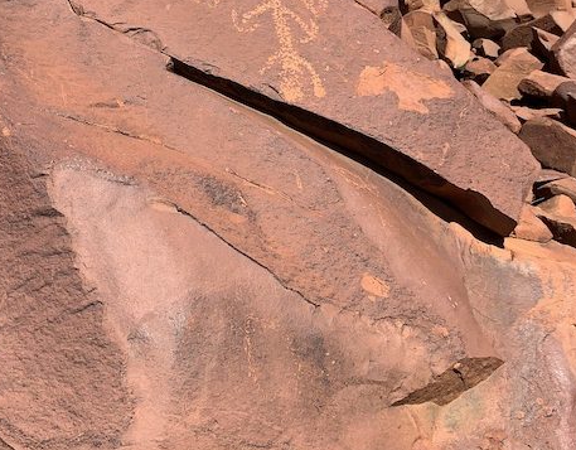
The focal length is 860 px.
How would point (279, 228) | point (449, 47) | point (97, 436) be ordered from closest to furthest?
point (97, 436)
point (279, 228)
point (449, 47)

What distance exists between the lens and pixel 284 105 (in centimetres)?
231

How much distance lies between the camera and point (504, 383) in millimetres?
2178

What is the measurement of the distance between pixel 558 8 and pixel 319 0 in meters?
3.00

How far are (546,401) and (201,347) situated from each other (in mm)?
925

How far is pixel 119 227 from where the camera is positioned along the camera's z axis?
180 cm

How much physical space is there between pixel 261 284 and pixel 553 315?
0.88 meters

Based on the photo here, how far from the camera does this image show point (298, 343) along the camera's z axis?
188cm

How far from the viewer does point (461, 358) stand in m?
2.08

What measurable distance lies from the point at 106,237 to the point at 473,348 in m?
0.93

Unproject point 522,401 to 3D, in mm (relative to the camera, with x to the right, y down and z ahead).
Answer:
(577, 434, 2161)

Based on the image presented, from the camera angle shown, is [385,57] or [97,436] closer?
[97,436]

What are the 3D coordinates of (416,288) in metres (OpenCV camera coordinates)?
(0.31, 0.15, 2.09)

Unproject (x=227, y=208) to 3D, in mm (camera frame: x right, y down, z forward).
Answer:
(-137, -37, 1956)

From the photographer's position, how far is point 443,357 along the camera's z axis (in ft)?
6.74

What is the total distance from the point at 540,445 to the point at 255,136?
1015 mm

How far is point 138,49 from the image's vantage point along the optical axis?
87.2 inches

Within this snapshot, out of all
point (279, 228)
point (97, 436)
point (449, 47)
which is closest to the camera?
point (97, 436)

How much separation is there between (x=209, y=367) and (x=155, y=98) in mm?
719

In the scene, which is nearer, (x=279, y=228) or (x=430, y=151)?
(x=279, y=228)

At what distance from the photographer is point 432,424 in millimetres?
2067

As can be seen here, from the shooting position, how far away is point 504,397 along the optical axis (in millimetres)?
2162

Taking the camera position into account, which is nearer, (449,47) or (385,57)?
(385,57)
